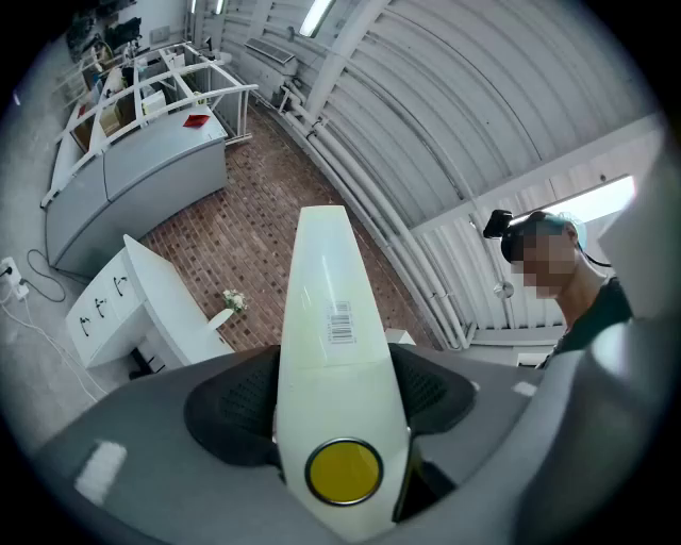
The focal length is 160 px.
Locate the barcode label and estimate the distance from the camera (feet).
(342, 320), 0.3 ft
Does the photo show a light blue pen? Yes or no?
No
